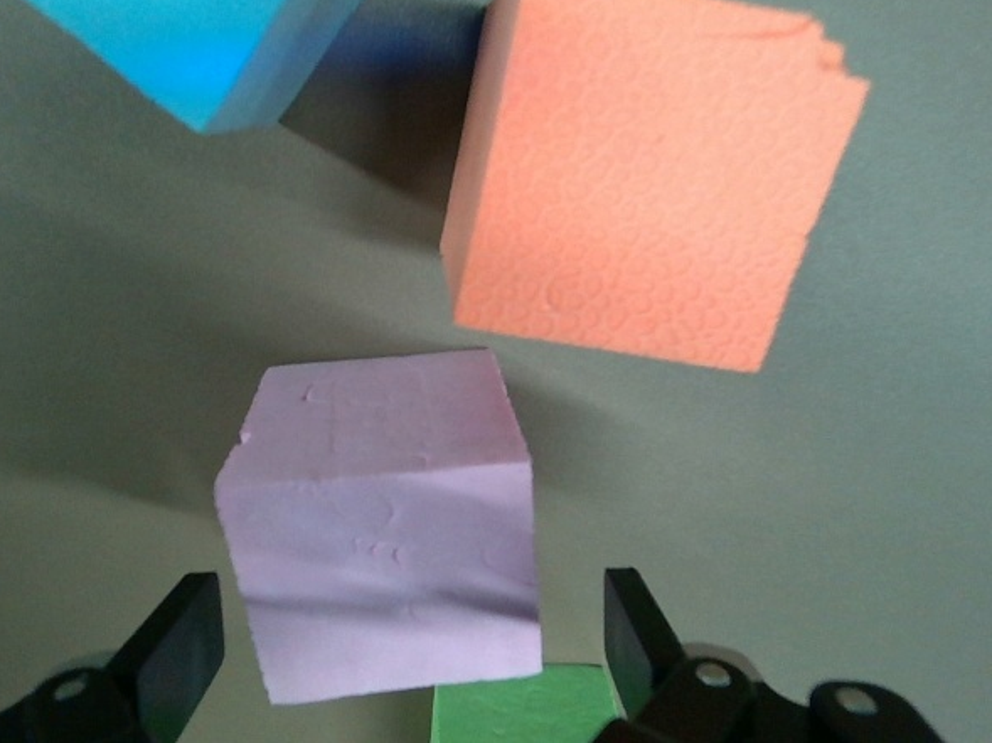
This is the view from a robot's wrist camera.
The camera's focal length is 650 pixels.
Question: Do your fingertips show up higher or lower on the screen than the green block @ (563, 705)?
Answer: Higher

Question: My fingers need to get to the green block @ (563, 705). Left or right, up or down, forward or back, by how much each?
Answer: Right: 0.046 m; down: 0.065 m; forward: 0.041 m

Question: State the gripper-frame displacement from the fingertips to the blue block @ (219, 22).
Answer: Left: 0.026 m; up: 0.115 m; back: 0.051 m

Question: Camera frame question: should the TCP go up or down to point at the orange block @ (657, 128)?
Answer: Up

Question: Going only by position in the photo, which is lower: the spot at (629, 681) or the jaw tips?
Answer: The spot at (629, 681)

